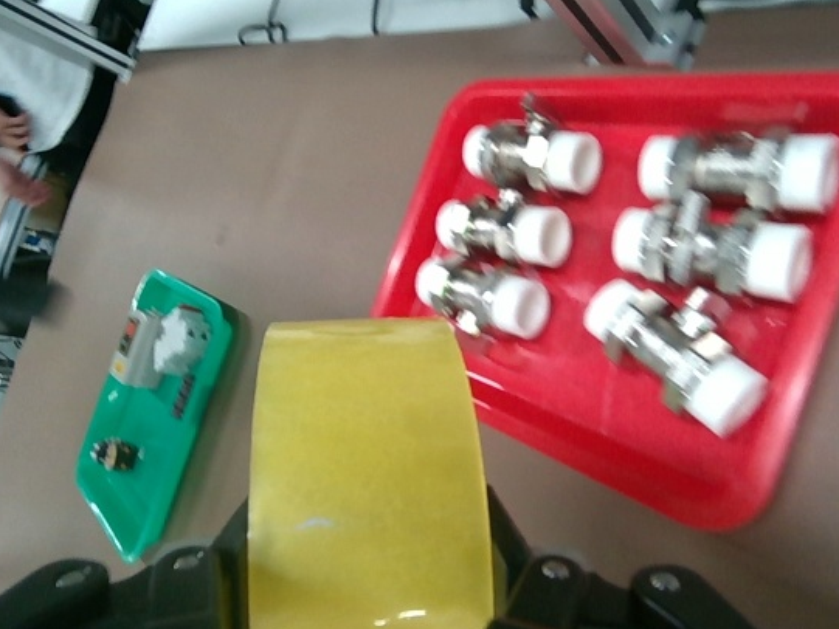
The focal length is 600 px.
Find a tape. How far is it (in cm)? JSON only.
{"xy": [366, 464], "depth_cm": 12.6}
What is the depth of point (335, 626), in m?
0.116
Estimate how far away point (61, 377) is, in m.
1.079
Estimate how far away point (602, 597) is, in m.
0.107
